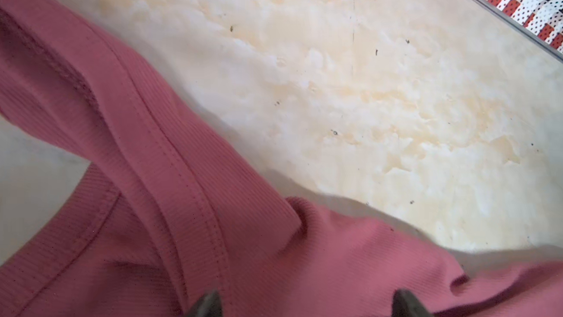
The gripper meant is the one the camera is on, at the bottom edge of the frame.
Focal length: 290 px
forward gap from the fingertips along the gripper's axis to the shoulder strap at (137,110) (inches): 3
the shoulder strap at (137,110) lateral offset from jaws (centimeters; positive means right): -8
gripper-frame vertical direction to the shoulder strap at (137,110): up
